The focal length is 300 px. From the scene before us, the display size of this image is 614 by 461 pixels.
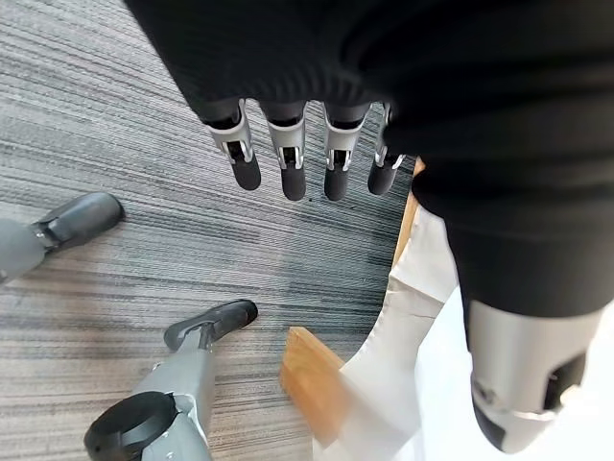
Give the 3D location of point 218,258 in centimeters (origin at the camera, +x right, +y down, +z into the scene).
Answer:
(-18.8, 2.2, 59.0)

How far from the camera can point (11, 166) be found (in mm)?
442

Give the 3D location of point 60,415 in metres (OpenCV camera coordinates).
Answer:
(-0.449, 0.298, 0.530)

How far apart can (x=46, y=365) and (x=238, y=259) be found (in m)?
0.36

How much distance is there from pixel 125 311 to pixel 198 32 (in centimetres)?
59.7

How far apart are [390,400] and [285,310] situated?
34.1 centimetres

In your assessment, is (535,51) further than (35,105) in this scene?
No

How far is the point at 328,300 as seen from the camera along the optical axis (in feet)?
2.35

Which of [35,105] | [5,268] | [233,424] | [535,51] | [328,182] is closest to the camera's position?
[535,51]

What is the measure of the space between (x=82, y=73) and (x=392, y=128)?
1.917 ft

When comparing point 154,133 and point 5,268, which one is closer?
point 5,268

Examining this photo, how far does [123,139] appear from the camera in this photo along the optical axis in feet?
1.61

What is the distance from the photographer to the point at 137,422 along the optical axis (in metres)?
0.26

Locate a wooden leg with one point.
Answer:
[312, 369]

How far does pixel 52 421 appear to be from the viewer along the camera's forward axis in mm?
525

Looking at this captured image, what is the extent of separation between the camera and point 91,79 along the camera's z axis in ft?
1.51

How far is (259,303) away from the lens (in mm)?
643

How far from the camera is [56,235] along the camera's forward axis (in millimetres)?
441
